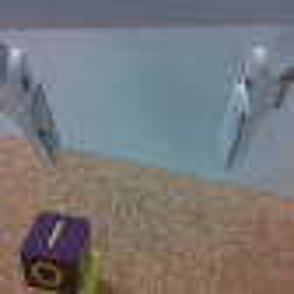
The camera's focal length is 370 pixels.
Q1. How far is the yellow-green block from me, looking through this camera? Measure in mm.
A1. 244 millimetres

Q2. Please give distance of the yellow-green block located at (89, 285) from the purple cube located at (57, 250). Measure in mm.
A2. 40 millimetres

